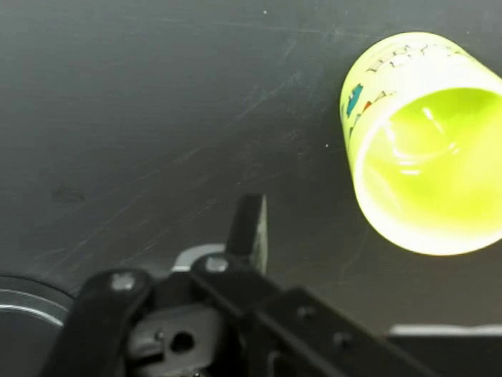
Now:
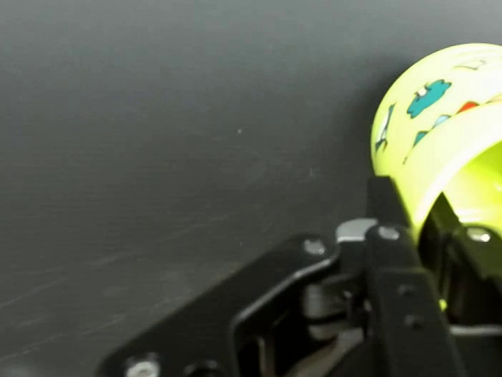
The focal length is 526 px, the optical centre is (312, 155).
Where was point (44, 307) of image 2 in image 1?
[149, 209]
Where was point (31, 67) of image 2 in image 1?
[74, 6]
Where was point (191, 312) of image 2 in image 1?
on the gripper
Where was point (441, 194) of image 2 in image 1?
moved
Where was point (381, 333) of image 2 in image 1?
on the gripper
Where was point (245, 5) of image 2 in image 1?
out of view
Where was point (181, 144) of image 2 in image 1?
[217, 38]
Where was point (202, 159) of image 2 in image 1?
[238, 46]
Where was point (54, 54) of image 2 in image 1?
out of view
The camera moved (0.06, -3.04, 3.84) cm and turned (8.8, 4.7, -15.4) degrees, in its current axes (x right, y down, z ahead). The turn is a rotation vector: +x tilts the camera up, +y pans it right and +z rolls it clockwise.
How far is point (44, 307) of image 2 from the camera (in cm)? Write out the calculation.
In image 1: (149, 209)
Lens distortion: small
With the camera's turn undone = (149, 209) rotated by (-8.8, -4.7, 15.4) degrees = (76, 240)
Shift in y = 240 - 307 = -67 px
Pixels from centre = 240 - 155 = 85 px
Depth = (focal length · move down - pixels from centre · move ahead) / shift = (526 · (-3.04) - 85 · 3.84) / (-67) = (-1599.04 - 326.4) / (-67) = -1925.44 / (-67) = 28.7 cm
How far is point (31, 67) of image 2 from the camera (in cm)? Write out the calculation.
In image 1: (74, 6)
Lens distortion: small
With the camera's turn undone = (74, 6) rotated by (-8.8, -4.7, 15.4) degrees = (69, 23)
Shift in y = 23 - 67 = -44 px
Pixels from centre = 23 - 155 = -132 px
Depth = (focal length · move down - pixels from centre · move ahead) / shift = (526 · (-3.04) - (-132) · 3.84) / (-44) = (-1599.04 - (-506.88)) / (-44) = -1092.16 / (-44) = 24.8 cm
